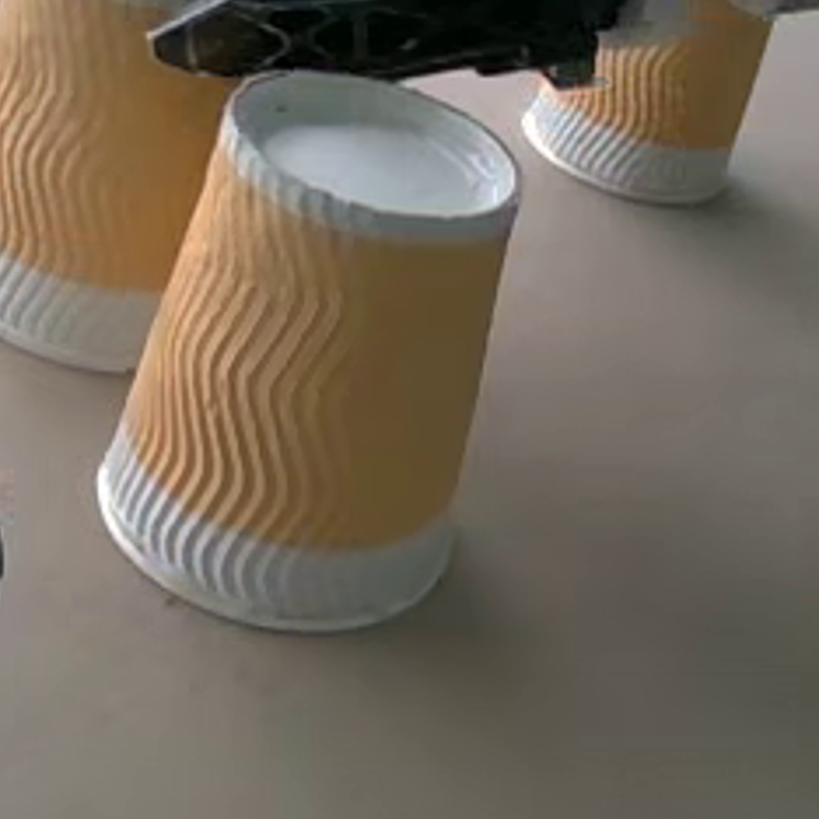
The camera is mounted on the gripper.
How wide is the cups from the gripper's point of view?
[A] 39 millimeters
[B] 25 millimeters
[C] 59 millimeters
[C] 59 millimeters
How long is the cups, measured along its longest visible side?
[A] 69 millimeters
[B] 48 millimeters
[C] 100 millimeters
[C] 100 millimeters
